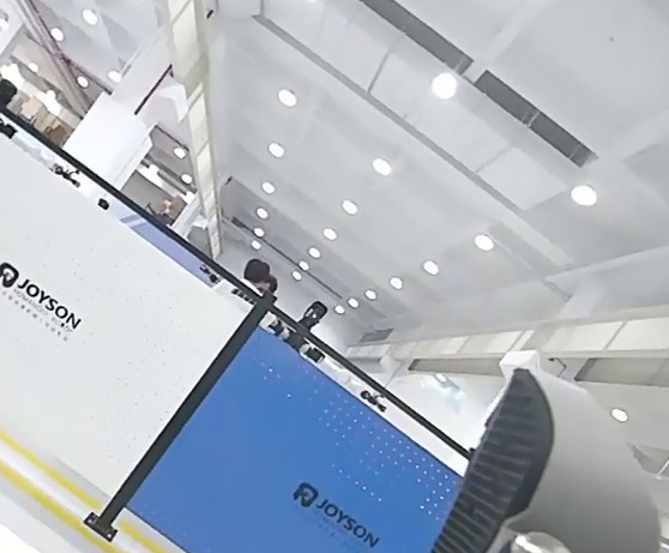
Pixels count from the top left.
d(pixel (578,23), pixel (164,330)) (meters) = 3.35
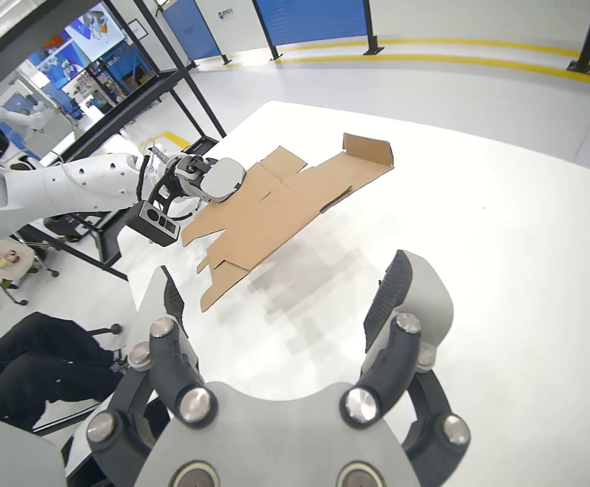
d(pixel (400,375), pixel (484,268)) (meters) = 0.25
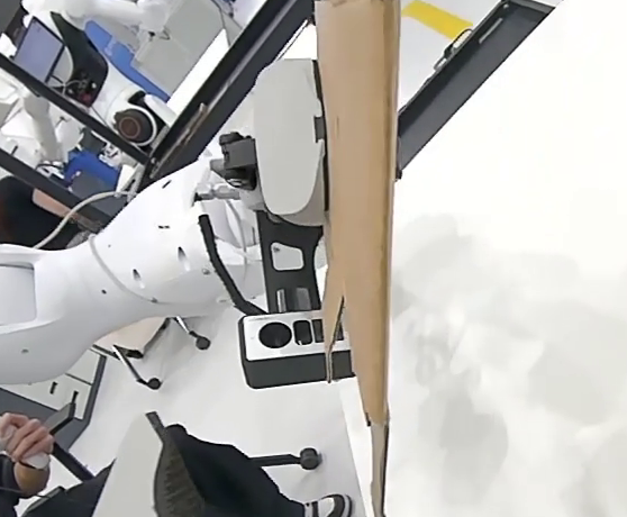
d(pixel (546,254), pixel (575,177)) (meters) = 0.07
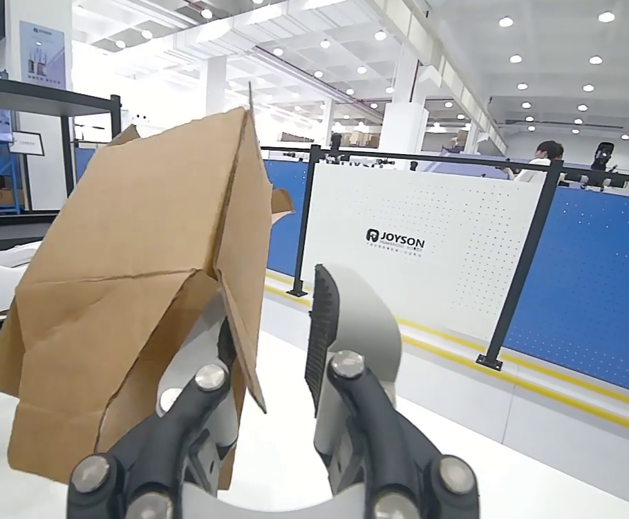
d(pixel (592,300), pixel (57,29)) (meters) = 4.09
